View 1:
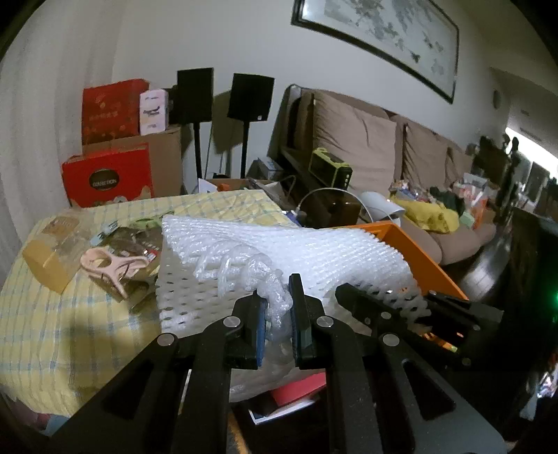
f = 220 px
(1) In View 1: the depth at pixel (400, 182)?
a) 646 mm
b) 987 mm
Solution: b) 987 mm
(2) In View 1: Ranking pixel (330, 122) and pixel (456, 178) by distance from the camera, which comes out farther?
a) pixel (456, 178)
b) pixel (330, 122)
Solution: a) pixel (456, 178)
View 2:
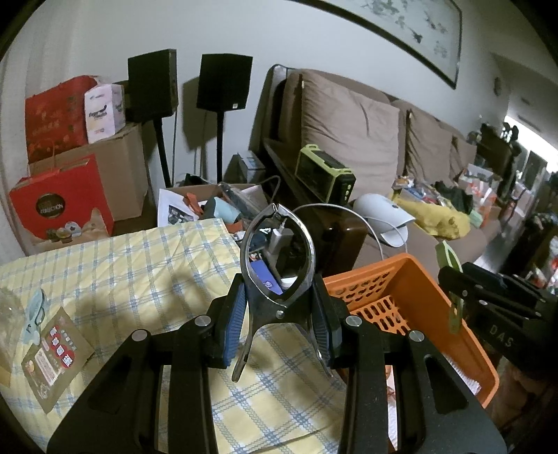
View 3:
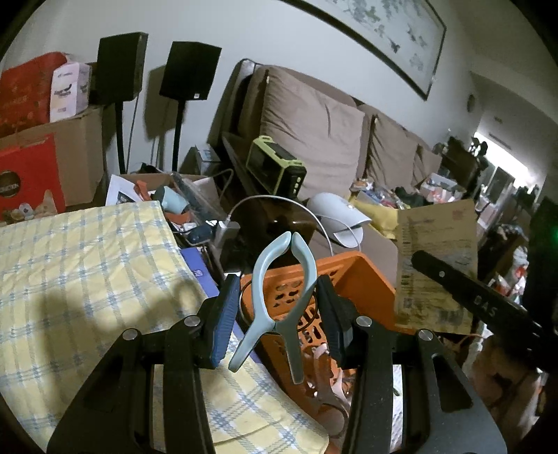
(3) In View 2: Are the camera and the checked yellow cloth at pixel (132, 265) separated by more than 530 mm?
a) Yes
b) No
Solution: b) No
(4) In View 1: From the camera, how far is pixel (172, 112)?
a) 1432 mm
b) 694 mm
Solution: b) 694 mm
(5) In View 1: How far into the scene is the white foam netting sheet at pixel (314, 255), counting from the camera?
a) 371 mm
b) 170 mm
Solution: b) 170 mm
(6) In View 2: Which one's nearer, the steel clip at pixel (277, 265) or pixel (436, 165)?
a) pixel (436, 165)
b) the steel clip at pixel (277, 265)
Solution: b) the steel clip at pixel (277, 265)
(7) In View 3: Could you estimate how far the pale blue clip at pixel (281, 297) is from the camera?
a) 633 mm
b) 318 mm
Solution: b) 318 mm
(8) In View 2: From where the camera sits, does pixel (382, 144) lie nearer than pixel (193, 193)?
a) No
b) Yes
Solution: a) No
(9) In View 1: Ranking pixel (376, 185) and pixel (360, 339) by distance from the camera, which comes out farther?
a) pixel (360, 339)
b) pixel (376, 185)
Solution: b) pixel (376, 185)
